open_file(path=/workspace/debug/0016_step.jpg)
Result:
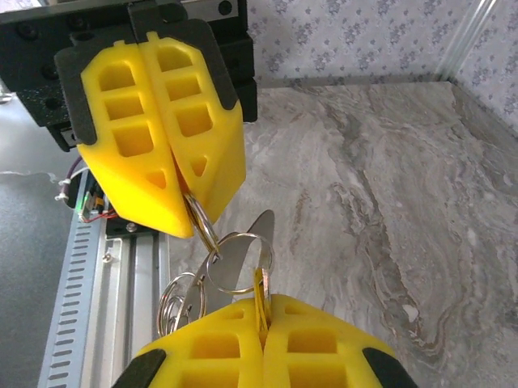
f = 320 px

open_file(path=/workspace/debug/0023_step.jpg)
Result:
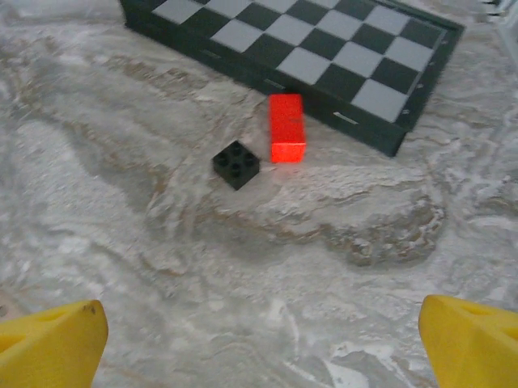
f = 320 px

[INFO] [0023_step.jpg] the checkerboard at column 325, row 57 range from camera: 0.315 m
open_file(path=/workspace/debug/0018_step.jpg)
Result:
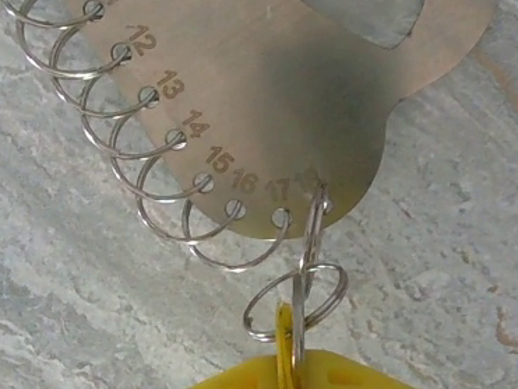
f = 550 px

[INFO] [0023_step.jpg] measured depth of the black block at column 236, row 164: 0.276 m
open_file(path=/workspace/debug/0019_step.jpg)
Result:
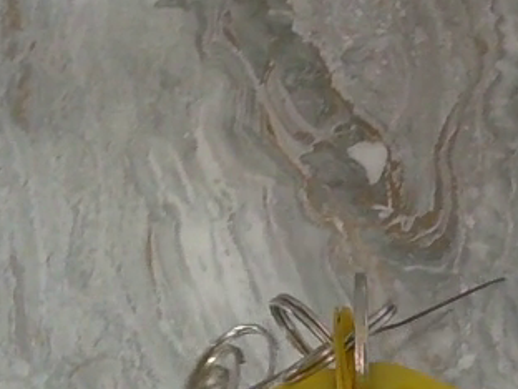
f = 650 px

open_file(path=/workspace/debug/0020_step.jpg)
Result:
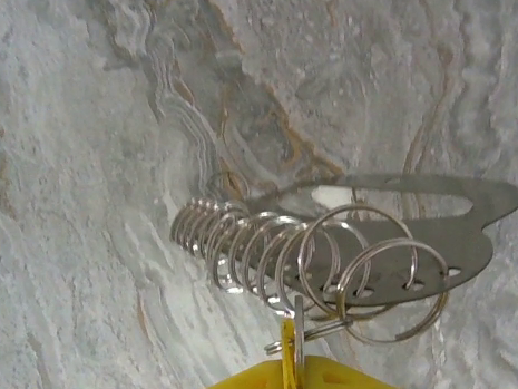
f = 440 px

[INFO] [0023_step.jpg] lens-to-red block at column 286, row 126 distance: 0.284 m
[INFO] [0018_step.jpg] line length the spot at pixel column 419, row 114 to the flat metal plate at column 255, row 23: 0.038 m
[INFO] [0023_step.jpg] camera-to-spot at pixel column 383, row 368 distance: 0.221 m
